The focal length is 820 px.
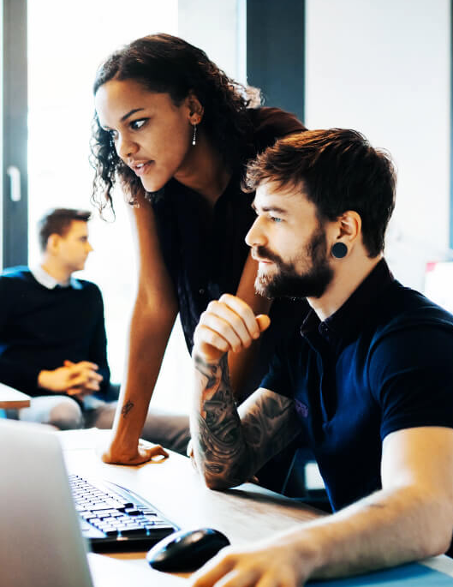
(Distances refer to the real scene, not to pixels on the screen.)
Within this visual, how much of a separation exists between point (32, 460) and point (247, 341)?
0.60 m

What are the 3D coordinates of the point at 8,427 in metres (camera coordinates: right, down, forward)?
(-0.17, 0.10, 0.63)

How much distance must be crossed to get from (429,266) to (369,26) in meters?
1.13

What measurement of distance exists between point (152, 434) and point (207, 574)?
7.23 feet

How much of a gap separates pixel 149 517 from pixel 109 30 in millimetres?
2847

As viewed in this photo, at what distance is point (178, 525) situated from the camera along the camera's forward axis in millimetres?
1050

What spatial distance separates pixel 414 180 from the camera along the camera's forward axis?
3.82 m

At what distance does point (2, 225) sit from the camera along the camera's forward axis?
3.31 meters

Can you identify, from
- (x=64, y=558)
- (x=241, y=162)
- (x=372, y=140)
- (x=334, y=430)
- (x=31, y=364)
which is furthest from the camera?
(x=372, y=140)

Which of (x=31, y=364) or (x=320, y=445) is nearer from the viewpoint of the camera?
(x=320, y=445)

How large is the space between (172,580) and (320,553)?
177mm

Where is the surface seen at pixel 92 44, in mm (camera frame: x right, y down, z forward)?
(-571, -1062, 3443)

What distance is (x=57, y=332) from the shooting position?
3.21 metres

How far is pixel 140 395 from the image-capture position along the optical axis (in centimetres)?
154

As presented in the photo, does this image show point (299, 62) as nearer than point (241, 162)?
No

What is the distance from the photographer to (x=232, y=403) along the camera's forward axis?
1.28 m

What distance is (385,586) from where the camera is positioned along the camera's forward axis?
30.2 inches

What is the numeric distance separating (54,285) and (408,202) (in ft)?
5.55

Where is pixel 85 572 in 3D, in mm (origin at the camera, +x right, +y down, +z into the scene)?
(-103, 202, 600)

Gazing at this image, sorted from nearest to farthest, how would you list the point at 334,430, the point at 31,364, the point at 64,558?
the point at 64,558, the point at 334,430, the point at 31,364

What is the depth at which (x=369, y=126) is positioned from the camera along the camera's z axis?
3702mm

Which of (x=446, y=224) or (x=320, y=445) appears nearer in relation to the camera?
(x=320, y=445)

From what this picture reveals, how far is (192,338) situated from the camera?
1.75 meters
